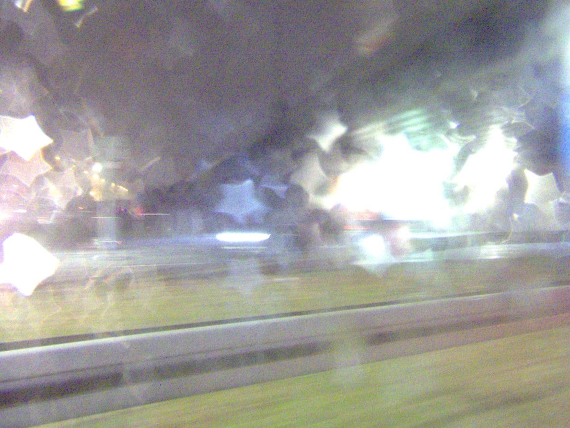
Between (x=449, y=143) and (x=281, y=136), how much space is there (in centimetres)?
1112

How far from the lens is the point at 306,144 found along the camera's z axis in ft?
97.5

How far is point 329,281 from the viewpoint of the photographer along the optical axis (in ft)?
26.7

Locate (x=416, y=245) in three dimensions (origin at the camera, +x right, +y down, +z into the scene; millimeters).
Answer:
(2975, 687, 10748)

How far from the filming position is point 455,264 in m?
10.5

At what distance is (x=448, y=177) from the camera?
3093 cm

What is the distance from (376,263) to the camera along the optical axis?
10.2 metres

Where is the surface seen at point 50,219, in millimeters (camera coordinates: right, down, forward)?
(-14412, 346, 28891)

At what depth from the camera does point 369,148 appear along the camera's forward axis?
94.0 ft

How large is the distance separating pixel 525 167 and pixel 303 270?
30.3 metres

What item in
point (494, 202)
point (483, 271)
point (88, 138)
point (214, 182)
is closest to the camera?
point (483, 271)

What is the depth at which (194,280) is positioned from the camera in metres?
7.87

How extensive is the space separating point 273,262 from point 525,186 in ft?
100

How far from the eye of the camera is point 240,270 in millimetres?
8622

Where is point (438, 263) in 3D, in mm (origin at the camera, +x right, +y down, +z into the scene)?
(3399, 1044, 10512)

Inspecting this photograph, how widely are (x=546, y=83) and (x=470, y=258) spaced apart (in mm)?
6673

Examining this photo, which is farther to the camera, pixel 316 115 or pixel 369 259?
pixel 316 115

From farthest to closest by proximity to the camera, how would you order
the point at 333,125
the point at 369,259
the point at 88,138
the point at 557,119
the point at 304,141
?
the point at 304,141, the point at 333,125, the point at 88,138, the point at 369,259, the point at 557,119

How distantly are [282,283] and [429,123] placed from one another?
16154mm

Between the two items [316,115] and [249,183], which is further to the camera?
[249,183]

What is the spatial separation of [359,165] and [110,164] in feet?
54.3

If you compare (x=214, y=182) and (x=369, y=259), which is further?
(x=214, y=182)

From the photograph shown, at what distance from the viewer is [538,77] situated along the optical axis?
534cm
